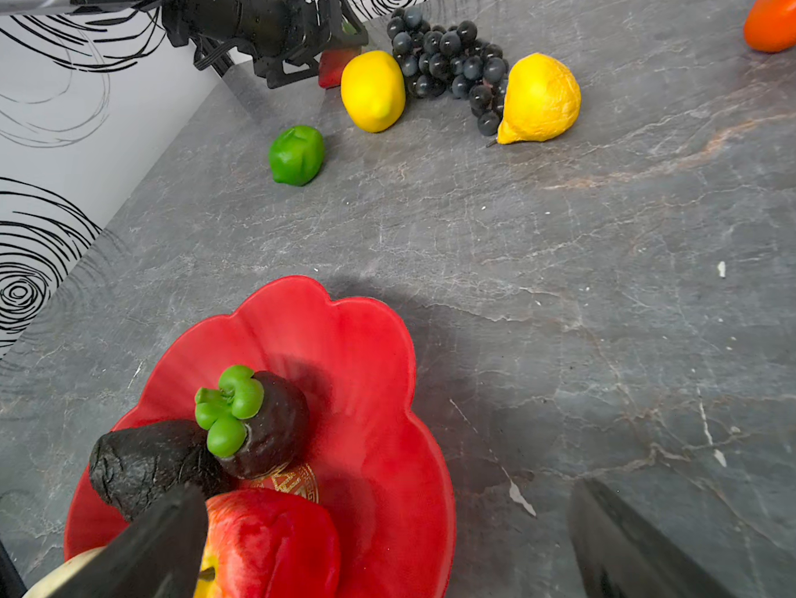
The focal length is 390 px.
[request] Which image half, left or right, should the arm drop a lid in so it shares a side with the yellow lemon at pixel (544,90)?
[reply] right
[request] Going from the top of the image toward the bottom, which do you get to later: the red apple at pixel (272,548) or the yellow lemon at pixel (544,90)?
[reply] the red apple
[request] If the robot pushed the yellow lemon at pixel (544,90) sideways toward the red apple at pixel (272,548), would it push to the right or left, as seen by the camera?
[reply] left
